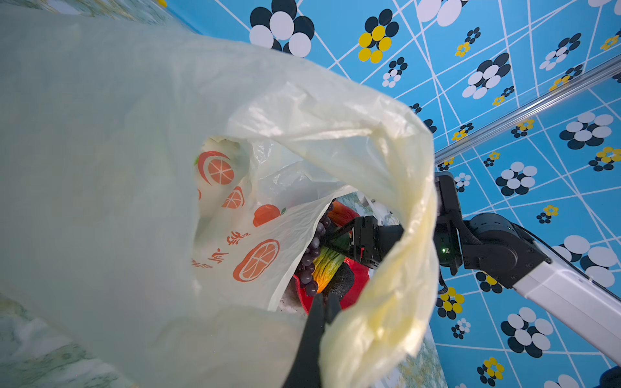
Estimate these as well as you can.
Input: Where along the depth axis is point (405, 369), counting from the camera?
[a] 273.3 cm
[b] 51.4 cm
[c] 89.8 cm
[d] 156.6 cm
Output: b
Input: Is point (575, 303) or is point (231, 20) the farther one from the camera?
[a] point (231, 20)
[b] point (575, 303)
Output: a
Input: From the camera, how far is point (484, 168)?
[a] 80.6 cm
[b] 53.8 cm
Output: a
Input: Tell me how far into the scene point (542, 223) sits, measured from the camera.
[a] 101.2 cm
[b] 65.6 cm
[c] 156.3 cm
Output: b
